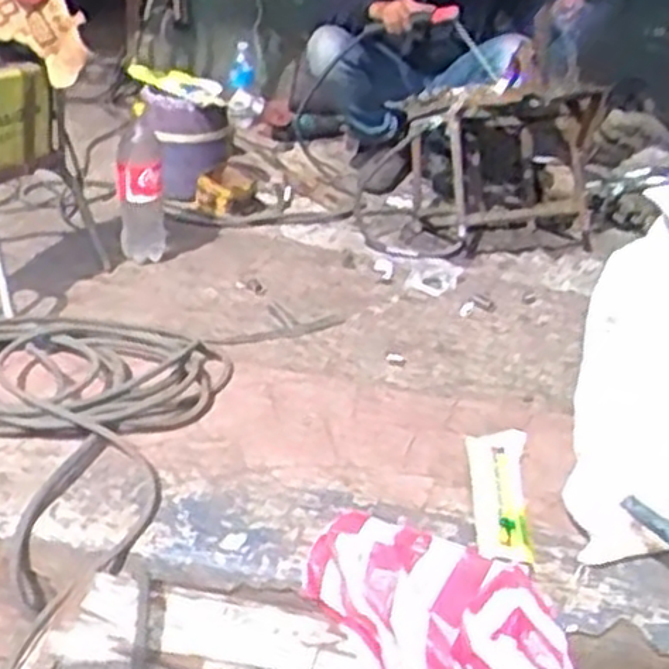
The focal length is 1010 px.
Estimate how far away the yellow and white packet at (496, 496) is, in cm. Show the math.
Endpoints: (503, 430), (512, 561)
True size ≈ 18.9 cm
Apparent size = sqrt((512 - 503)^2 + (561 - 430)^2) = 131 px
Depth = focal length * true size / apparent size = 1010 * 18.9 / 131 = 145.7 cm
